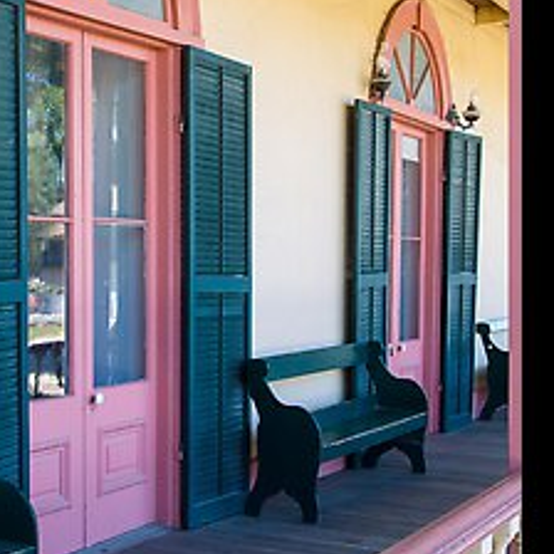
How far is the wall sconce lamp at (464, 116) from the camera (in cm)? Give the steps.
Edges: (445, 115), (480, 115)
Physical span ≈ 26.6 cm
Span in the image = 480 − 445 = 35 px
Focal length ≈ 1120 px
Depth = focal length × physical span / span in the image = 1120 × 26.6 / 35 = 851.2 cm
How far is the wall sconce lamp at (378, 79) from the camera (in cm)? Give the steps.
Edges: (385, 57), (375, 101)
Physical span ≈ 28.0 cm
Span in the image = √((385 − 375)² + (101 − 57)²) = 45 px
Depth = focal length × physical span / span in the image = 1120 × 28.0 / 45 = 696.9 cm
